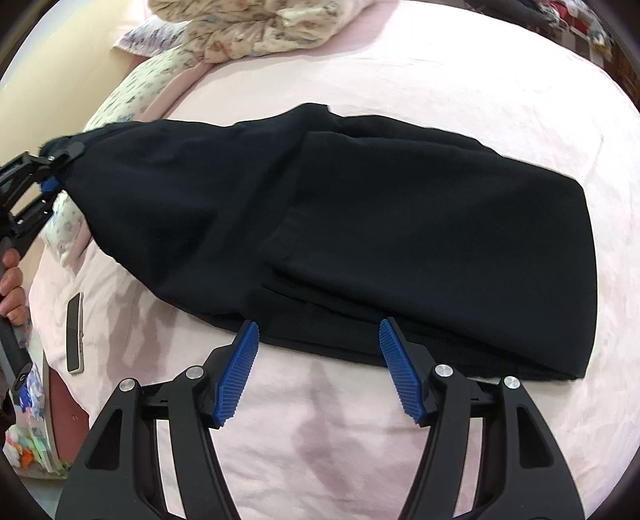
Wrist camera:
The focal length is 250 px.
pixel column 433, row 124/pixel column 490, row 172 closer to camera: pixel column 490, row 172
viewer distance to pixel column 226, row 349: 89 mm
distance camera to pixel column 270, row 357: 188 mm
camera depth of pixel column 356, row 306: 175 mm
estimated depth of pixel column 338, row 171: 198 mm
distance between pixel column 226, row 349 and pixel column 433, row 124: 300 mm
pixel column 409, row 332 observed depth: 160 mm
